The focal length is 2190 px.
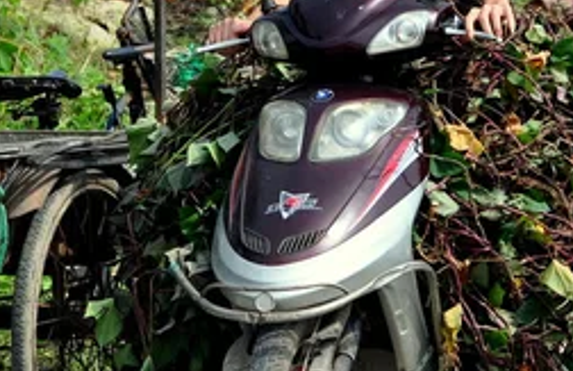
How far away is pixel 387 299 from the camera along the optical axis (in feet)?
18.5

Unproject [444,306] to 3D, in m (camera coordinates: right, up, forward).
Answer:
(0.42, -0.32, 5.84)

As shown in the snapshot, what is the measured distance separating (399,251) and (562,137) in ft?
2.19

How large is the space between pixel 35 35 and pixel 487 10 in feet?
16.7

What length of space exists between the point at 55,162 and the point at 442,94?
118cm

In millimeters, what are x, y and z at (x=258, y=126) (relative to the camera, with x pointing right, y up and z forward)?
(-77, 159, 5898)

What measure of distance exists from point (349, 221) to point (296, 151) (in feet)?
0.92

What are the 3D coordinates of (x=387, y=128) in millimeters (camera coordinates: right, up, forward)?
(266, 150, 5767)

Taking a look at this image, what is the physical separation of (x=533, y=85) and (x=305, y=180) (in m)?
0.75

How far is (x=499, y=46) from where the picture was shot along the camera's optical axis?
5.99 metres

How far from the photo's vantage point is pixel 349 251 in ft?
18.2

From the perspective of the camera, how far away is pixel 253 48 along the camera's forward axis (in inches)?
237

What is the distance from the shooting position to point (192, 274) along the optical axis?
579cm

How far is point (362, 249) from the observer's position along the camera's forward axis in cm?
558

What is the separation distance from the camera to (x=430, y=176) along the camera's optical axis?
587cm

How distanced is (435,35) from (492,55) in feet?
0.81

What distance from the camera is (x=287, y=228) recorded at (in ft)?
18.4

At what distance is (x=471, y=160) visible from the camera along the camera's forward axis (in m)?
5.88
